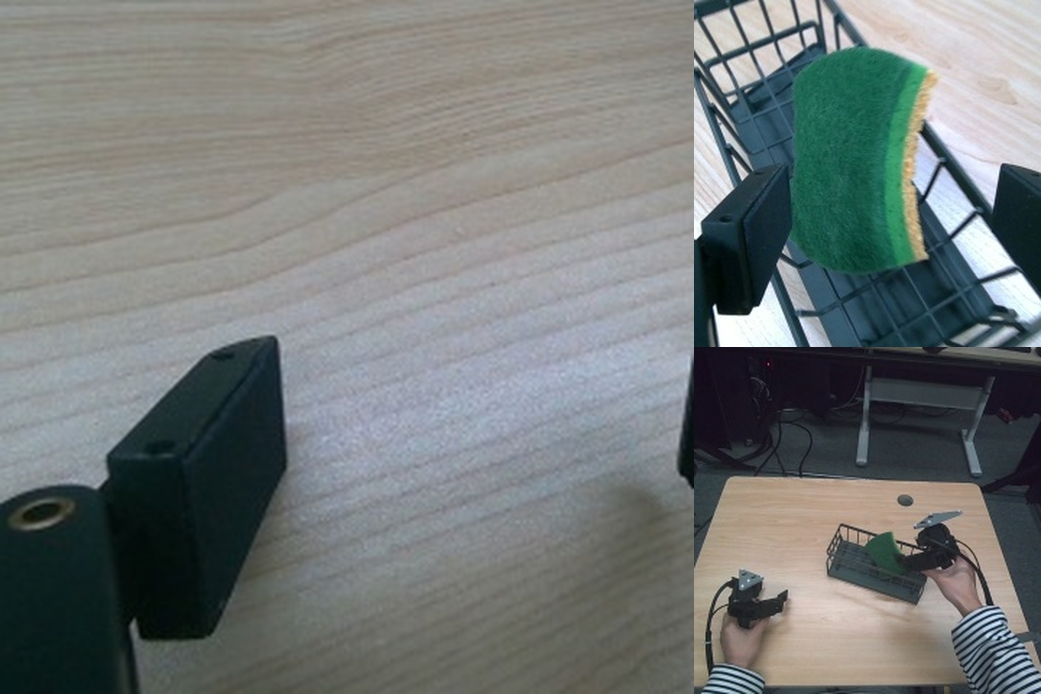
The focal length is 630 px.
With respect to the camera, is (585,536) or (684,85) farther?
(684,85)

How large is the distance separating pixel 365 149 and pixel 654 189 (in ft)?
0.228

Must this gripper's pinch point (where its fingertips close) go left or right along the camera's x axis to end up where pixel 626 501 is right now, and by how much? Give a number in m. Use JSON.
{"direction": "right", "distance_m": 0.025}

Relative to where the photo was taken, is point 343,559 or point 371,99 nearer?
point 343,559

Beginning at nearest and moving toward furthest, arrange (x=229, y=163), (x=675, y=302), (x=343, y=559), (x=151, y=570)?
(x=151, y=570), (x=343, y=559), (x=675, y=302), (x=229, y=163)

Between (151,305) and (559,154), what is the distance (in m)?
0.099

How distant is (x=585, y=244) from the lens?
5.24 inches

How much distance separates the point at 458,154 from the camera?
14.7 cm

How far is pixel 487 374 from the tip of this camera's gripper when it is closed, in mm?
8

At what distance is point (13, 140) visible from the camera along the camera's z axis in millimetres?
150

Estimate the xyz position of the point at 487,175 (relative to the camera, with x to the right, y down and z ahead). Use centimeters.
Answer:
(3.3, -4.0, 14.4)

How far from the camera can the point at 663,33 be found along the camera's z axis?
0.565 feet

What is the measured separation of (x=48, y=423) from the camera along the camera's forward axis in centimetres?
11.6

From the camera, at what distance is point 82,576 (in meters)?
0.057

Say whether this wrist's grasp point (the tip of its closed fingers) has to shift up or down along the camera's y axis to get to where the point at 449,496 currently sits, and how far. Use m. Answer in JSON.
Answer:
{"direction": "down", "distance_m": 0.018}

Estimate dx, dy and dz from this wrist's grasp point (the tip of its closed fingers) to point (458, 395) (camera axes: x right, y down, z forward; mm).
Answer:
(-3, 1, 5)

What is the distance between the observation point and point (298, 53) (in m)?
0.166

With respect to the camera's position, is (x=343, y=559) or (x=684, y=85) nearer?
(x=343, y=559)

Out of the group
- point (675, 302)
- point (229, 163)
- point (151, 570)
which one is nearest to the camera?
point (151, 570)

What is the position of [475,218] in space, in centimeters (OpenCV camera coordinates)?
(2.9, -2.9, 13.7)

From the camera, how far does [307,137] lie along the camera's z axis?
5.91 inches

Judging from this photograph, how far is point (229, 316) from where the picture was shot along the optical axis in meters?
0.126

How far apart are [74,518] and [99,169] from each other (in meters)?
0.102

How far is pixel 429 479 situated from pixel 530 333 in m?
0.037

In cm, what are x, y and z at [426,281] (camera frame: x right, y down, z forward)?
(1.7, -1.3, 12.9)

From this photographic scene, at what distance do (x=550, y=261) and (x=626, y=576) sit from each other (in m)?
0.065

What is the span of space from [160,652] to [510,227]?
104 millimetres
